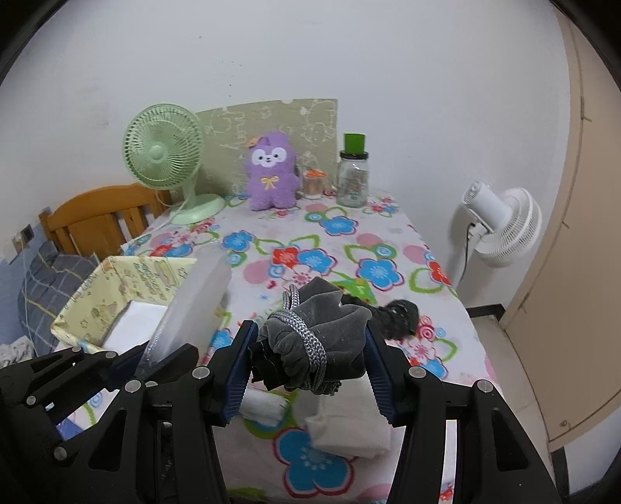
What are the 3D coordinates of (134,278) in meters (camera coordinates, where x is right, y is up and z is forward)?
(-0.259, -0.019, 0.288)

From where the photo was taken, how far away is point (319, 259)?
1.369 feet

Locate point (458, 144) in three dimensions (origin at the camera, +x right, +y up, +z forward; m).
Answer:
(0.487, 0.394, 0.590)

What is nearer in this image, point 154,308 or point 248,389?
point 248,389

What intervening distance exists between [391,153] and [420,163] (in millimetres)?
105

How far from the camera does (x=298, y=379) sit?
0.302 ft

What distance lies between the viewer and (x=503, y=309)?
1052 millimetres

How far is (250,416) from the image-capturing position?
0.655ft

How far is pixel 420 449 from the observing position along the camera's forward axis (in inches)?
1.67

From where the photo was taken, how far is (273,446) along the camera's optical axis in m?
0.181

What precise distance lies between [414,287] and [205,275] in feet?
1.031

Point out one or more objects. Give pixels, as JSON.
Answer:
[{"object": "grey braided cord", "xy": [307, 332]}]

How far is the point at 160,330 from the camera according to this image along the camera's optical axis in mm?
118

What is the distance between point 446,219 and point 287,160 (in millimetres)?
594

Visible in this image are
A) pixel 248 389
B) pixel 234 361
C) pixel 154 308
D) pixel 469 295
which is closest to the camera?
pixel 234 361

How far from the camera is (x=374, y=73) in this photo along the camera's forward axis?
1.589ft

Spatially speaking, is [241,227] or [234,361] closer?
[234,361]

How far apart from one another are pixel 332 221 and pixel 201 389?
1.616 ft
